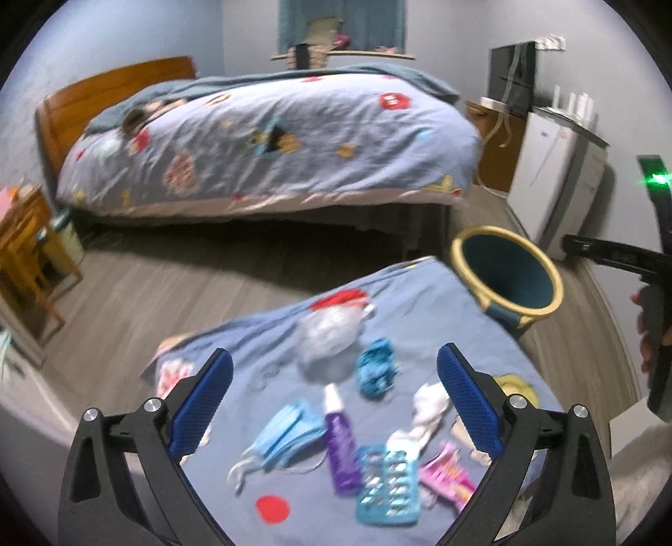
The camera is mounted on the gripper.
Question: What's the range from the camera to the crumpled blue wad at column 376, row 372?
Answer: Estimated at 0.290 meters.

Question: The pink wrapper at column 447, row 477 is how far from the camera?
Answer: I'd estimate 0.201 meters.

Question: Which is further into the scene, the blue cartoon-print cloth at column 420, row 303 or the blue face mask at column 286, row 435?
Answer: Probably the blue cartoon-print cloth.

Question: Tell me: the purple tube at column 342, row 443 or the point at column 489, row 362, which is nearer the camera?
Answer: That's the purple tube at column 342, row 443.

Question: Along the viewing direction, how far away is the blister pack at column 389, row 485?
Answer: Roughly 0.201 meters.

Question: Please identify which of the point at column 191, row 401 and the point at column 423, row 69 is nearest the camera.
Answer: The point at column 191, row 401 is closer.

Question: Which is closer: the point at column 538, row 366, the point at column 297, row 68?
Answer: It looks like the point at column 538, row 366 is nearer.

Question: what is distance of the point at column 230, row 90 to the camera
Answer: Maybe 0.666 meters.

